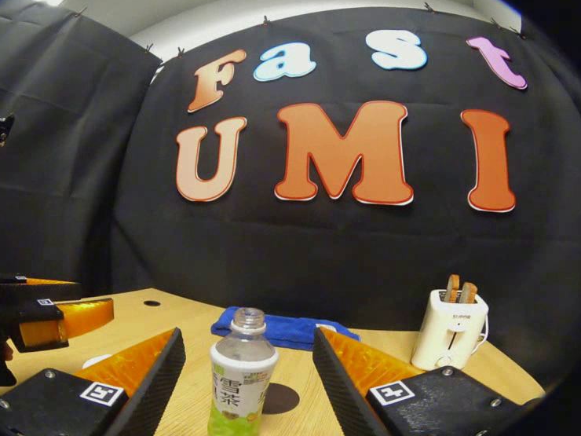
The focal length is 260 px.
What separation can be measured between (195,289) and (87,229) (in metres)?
0.54

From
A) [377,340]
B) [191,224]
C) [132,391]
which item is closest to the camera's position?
[132,391]

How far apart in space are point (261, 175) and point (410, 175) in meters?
0.42

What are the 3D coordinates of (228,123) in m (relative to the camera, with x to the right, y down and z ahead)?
(-0.204, -0.377, 0.809)

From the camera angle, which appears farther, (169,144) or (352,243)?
(169,144)

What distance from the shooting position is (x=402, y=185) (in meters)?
0.58

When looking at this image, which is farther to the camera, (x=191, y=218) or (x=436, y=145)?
(x=191, y=218)

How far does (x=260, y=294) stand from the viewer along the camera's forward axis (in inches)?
27.03

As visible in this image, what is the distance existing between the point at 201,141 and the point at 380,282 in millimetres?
783

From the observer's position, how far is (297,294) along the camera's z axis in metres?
0.65

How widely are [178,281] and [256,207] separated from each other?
0.41 metres

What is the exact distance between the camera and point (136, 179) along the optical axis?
0.94 metres

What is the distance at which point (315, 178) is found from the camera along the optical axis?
672 mm

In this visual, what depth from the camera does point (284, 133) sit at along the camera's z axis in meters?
0.73

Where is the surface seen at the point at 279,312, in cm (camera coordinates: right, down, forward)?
(-2.4, 29.8, 66.2)

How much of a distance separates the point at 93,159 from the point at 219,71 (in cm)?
72.1

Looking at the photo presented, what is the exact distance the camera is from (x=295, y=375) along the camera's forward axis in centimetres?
39.4

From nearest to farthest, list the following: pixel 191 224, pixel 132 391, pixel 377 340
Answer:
1. pixel 132 391
2. pixel 377 340
3. pixel 191 224

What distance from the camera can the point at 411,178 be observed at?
57.4cm

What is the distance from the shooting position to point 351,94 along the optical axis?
67.2 cm

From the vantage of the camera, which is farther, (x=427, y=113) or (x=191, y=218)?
(x=191, y=218)

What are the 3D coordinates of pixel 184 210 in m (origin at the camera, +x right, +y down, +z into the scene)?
(-0.361, -0.032, 0.813)

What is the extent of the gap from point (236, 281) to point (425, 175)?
0.62 m
